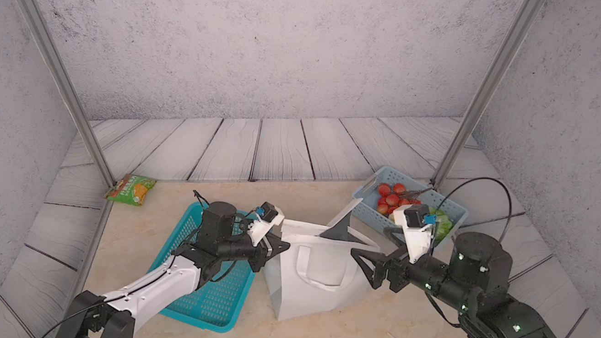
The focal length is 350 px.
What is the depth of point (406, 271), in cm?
57.9
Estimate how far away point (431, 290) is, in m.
0.551
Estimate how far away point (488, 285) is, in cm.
47.0
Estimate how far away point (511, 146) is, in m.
0.920
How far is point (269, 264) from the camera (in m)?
0.923
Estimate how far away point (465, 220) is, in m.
1.021
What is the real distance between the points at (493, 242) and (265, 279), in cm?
59.0
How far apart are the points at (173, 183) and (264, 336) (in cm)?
64.1
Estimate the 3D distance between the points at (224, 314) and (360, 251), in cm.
45.8
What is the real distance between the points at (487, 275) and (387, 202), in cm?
67.5
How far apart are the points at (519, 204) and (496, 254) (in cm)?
57.0
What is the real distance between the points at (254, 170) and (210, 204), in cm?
56.8
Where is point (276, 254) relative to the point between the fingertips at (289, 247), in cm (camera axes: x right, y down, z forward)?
-3.1, 1.4, -1.7
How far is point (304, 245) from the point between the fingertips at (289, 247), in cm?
3.9
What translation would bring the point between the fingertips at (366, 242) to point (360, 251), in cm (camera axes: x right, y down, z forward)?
-2.7, 1.0, -4.9
